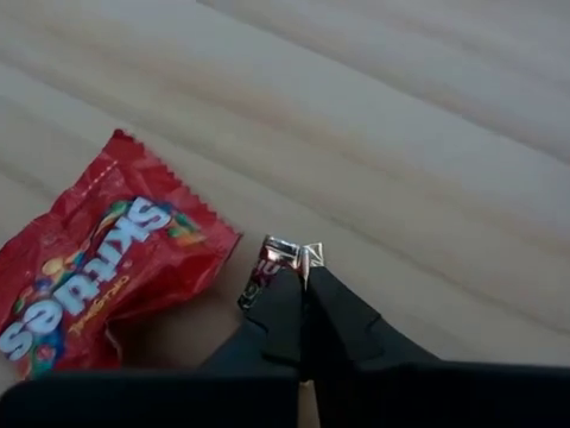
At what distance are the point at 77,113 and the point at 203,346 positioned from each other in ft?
0.312

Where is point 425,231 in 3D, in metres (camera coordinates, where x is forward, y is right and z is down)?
(0.127, 0.045, 0.006)

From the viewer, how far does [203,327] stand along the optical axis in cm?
11.7

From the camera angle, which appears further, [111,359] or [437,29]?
[437,29]

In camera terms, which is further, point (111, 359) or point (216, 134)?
point (216, 134)

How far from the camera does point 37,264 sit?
110 mm

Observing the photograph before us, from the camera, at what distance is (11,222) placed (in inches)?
4.87

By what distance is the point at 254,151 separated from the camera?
5.24 inches

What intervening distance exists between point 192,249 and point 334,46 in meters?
0.093

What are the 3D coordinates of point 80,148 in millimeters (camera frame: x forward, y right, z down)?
(132, -73, -24)

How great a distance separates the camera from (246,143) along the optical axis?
0.134 m

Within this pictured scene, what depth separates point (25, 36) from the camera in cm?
14.4

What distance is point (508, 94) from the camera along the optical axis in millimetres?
141

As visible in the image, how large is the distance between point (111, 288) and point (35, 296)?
2.4cm

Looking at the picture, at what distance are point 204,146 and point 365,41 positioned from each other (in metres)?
0.072

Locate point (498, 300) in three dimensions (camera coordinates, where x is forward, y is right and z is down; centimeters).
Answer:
(12.2, 6.4, 2.6)

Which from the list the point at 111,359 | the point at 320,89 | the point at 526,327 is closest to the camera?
the point at 111,359

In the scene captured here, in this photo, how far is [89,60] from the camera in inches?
5.59

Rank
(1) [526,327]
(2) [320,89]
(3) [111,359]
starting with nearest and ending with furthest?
(3) [111,359] → (1) [526,327] → (2) [320,89]

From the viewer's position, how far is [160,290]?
0.334ft

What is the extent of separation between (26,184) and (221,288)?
0.257 feet

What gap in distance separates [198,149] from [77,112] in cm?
4.8

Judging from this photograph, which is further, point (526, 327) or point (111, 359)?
point (526, 327)
